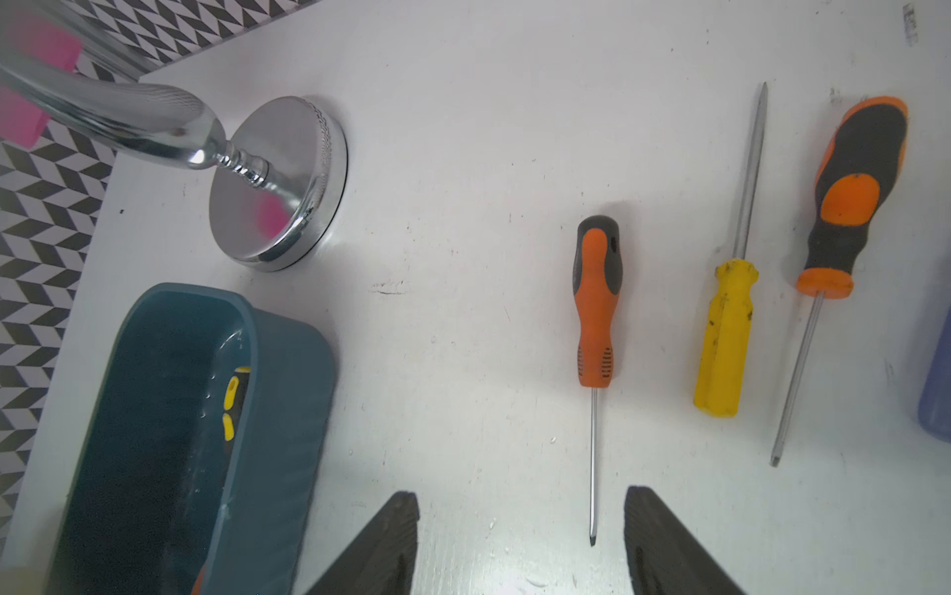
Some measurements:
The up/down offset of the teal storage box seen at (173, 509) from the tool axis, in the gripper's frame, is 6.7 inches down.
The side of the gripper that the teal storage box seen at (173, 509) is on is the left.
